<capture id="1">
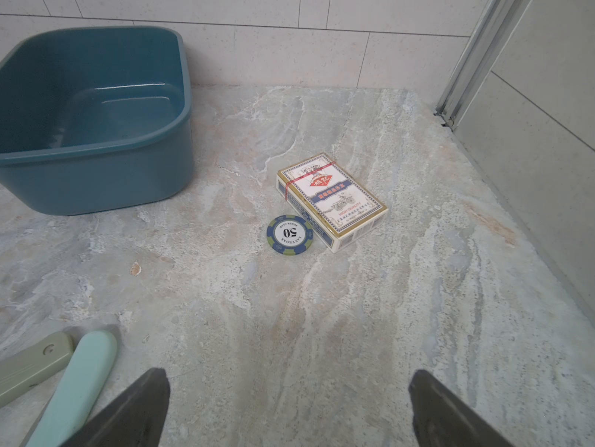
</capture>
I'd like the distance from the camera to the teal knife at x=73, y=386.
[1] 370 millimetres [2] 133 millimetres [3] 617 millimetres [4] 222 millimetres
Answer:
2
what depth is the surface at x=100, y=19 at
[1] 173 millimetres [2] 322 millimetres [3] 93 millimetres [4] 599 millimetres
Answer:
2
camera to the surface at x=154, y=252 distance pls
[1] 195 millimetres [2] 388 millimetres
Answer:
1
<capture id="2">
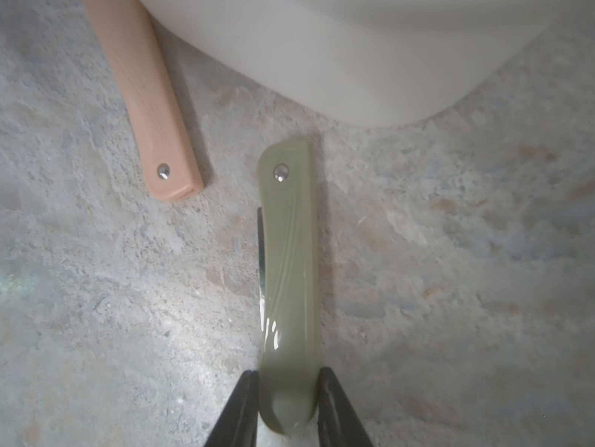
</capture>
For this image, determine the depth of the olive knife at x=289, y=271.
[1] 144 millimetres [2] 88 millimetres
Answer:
2
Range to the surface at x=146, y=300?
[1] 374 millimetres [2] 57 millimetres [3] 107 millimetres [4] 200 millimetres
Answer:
3
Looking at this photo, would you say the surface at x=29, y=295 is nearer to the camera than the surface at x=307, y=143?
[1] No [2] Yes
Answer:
1
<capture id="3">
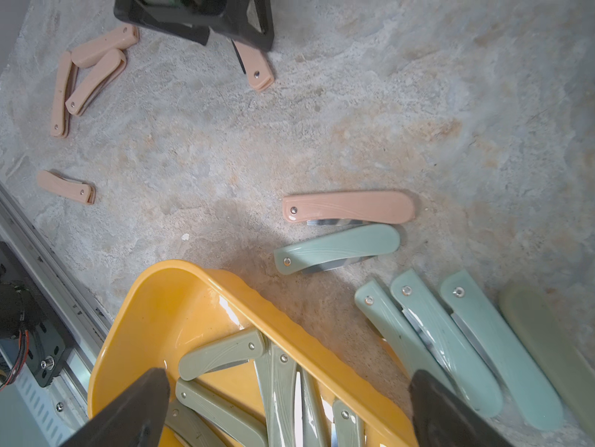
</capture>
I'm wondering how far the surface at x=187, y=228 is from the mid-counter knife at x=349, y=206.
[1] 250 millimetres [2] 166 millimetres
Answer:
2
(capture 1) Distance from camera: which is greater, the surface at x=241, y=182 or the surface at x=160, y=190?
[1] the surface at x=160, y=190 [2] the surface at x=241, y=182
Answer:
2
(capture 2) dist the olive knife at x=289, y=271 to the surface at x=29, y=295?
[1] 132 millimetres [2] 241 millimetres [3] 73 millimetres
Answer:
1
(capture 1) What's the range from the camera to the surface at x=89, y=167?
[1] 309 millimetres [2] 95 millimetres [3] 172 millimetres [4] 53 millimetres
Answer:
3
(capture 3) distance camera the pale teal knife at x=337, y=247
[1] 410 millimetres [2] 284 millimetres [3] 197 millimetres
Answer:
3
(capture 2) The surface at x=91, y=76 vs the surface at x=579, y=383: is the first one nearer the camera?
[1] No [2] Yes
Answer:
1
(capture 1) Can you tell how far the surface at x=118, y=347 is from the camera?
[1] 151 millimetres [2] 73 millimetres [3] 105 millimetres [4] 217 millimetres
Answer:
1
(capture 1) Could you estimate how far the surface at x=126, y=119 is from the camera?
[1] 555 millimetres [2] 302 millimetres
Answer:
2
